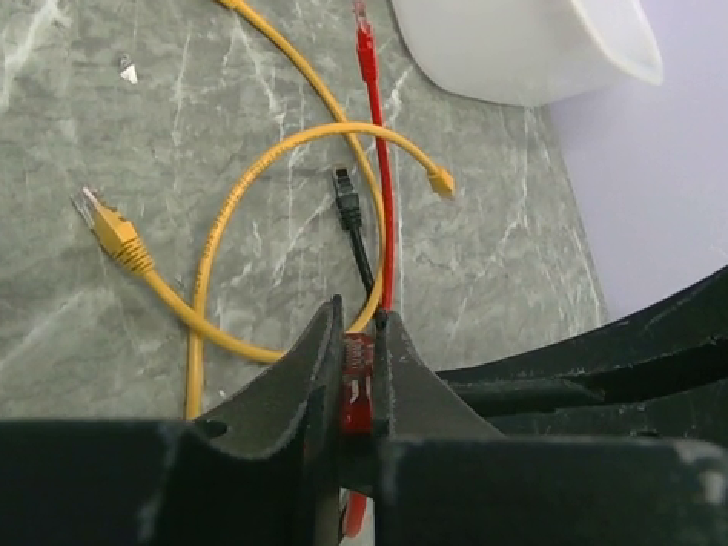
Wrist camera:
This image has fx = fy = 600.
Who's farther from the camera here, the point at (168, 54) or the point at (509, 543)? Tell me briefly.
My answer is the point at (168, 54).

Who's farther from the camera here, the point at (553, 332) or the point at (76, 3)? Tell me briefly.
My answer is the point at (553, 332).

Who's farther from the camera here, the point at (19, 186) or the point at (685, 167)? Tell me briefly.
My answer is the point at (685, 167).

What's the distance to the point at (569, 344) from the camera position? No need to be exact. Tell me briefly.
16 cm from the camera.

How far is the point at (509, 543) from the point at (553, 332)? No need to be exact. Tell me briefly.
I get 60 cm.

